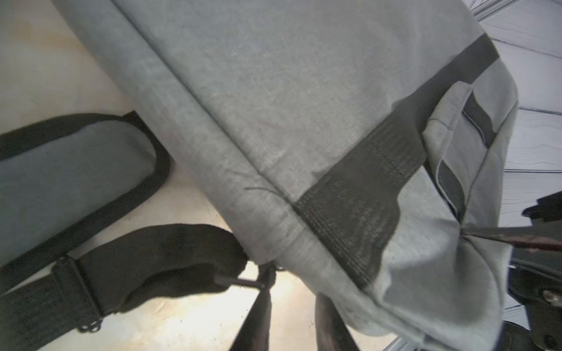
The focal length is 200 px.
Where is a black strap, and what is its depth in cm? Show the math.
Pixel: (112, 279)
Edge pixels: (105, 244), (126, 311)
Span in the image = sqrt((126 - 105)^2 + (311 - 244)^2) = 70 px
True span: about 4.3 cm
Depth = focal length * true span / span in the image = 200 * 4.3 / 70 = 12.3 cm
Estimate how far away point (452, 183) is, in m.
0.138
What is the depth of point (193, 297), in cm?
15.5
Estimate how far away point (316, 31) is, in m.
0.116
